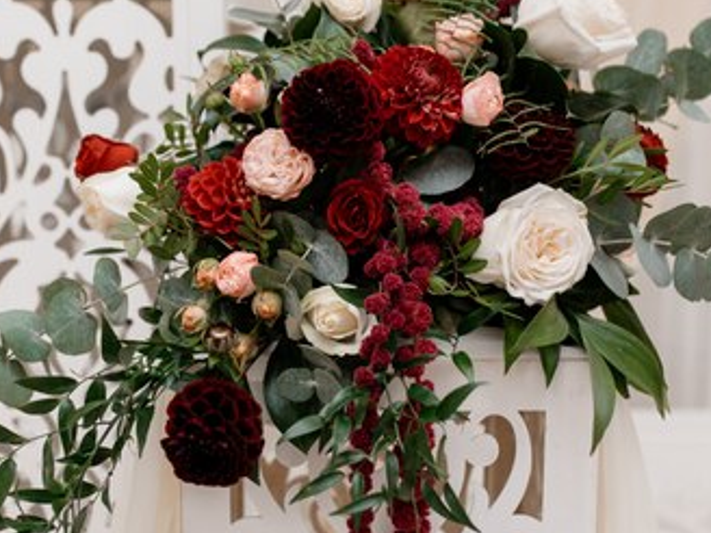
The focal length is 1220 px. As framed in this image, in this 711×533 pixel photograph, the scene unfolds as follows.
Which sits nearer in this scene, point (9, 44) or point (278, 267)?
point (278, 267)

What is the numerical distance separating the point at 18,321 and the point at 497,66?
1.45ft

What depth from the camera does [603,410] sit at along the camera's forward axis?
0.95 meters

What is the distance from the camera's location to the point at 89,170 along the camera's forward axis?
1.02 m

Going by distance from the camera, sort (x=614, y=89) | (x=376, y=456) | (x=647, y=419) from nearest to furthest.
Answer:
(x=376, y=456) < (x=614, y=89) < (x=647, y=419)

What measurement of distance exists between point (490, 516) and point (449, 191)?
259 millimetres

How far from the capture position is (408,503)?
0.90 m

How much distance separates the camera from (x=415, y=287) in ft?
2.87

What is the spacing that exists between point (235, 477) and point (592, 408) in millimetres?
291

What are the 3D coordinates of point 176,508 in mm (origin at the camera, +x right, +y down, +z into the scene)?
(-155, 210, 1055)

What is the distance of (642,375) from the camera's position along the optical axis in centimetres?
95

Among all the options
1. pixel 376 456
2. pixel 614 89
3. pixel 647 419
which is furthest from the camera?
pixel 647 419

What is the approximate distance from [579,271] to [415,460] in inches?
7.3

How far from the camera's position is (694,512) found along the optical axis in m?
2.25

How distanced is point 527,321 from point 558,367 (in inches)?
1.7

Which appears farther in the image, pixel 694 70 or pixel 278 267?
pixel 694 70

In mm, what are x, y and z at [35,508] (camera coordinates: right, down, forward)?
(-346, 261, 1306)

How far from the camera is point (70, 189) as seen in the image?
1288 millimetres

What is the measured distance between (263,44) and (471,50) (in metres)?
0.19

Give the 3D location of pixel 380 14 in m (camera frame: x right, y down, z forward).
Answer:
(0.02, -0.22, 1.05)

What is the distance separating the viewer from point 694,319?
109 inches

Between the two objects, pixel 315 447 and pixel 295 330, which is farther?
pixel 315 447

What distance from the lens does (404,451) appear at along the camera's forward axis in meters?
0.88
